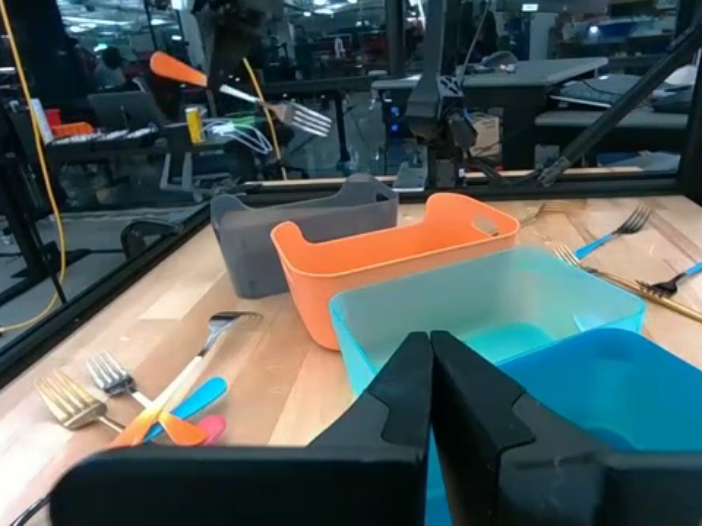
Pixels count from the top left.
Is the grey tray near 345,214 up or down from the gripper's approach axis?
down
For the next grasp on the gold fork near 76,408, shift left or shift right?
left
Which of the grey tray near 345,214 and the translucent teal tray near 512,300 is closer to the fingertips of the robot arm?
the translucent teal tray
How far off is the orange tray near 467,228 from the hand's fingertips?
approx. 37.2cm
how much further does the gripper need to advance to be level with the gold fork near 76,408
approx. 18.9cm
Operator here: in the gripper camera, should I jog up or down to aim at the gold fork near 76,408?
down
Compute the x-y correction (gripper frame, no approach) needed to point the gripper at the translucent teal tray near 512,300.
right: 10.1cm; down: 11.0cm
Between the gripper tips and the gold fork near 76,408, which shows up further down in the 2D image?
the gold fork near 76,408
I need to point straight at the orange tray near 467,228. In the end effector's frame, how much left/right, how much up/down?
right: 7.3cm; down: 6.9cm
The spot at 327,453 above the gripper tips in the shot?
no
